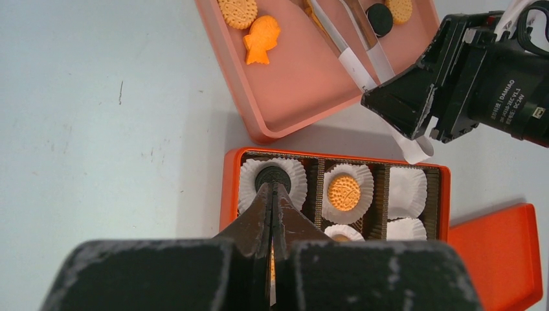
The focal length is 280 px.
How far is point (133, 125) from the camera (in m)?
0.298
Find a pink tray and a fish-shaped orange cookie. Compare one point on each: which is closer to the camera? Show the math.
Pink tray: pixel (292, 91), depth ≈ 35.9 cm
Fish-shaped orange cookie: pixel (259, 41), depth ≈ 32.1 cm
Comparison: 32.1 < 35.9
Answer: fish-shaped orange cookie
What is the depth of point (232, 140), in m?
0.338
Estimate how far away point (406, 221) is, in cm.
41.6
